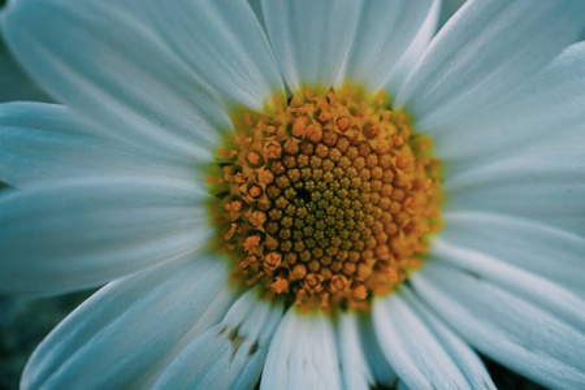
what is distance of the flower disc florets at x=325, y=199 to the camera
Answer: ~7.2 cm.
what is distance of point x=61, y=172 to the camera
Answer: ~6.4 cm.
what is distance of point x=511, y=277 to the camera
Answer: ~7.2 cm.
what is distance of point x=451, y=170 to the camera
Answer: ~7.7 cm.
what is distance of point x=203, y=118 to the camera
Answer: ~6.9 cm.
